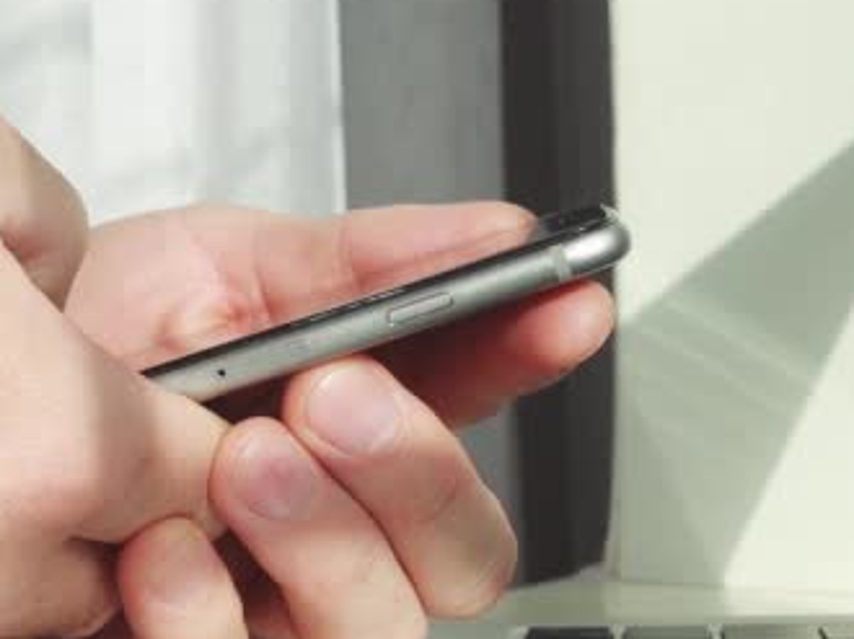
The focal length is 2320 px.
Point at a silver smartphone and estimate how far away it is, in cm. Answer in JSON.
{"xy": [405, 306], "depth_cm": 39.7}
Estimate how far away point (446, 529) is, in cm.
43.1
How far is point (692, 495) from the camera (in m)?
0.563
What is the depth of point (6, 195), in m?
0.389
